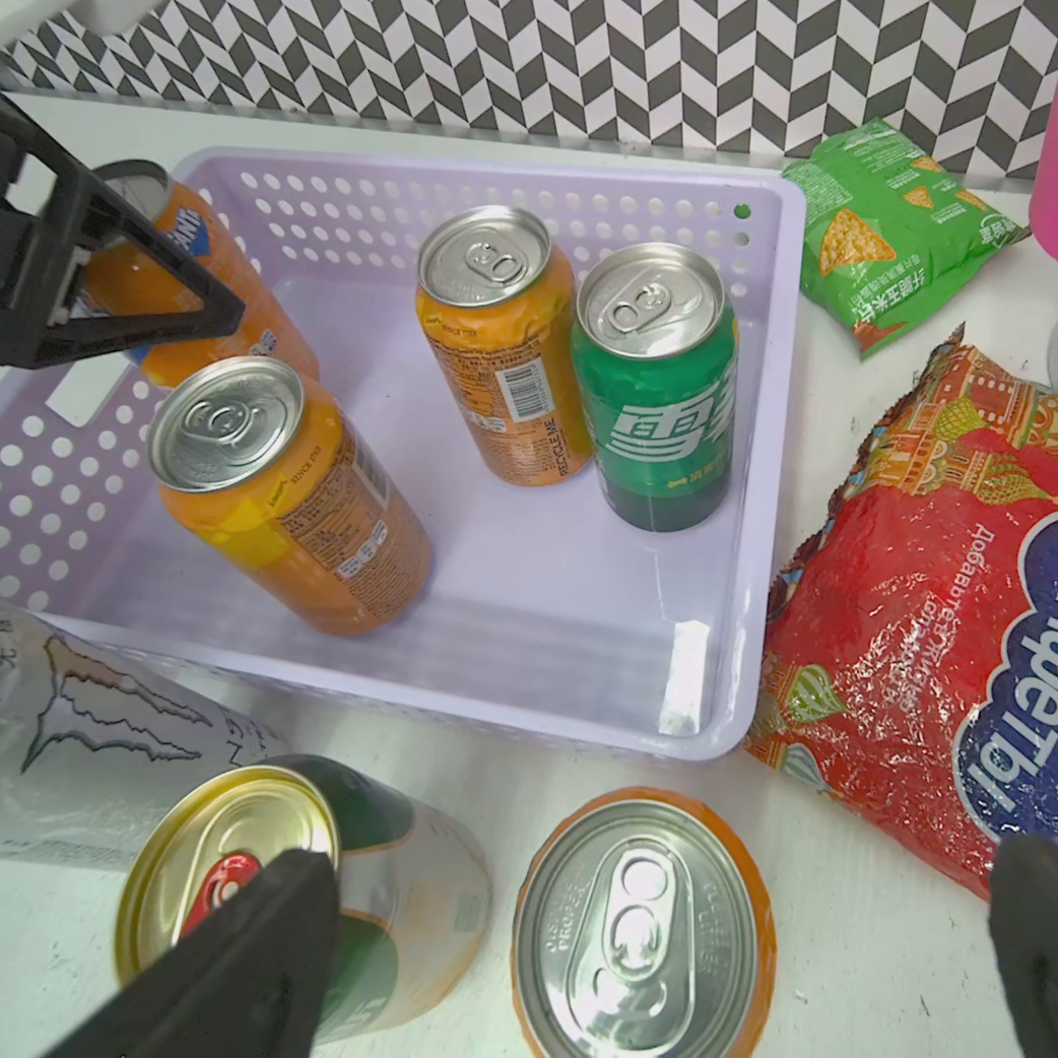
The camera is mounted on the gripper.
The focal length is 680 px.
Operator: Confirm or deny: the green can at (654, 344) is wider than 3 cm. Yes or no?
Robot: Yes.
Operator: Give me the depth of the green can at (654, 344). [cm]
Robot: 24.0 cm.
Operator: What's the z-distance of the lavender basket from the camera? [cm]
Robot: 30.7 cm.
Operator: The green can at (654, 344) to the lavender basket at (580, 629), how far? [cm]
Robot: 13.0 cm.
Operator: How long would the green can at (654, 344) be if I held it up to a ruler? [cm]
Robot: 12.1 cm.
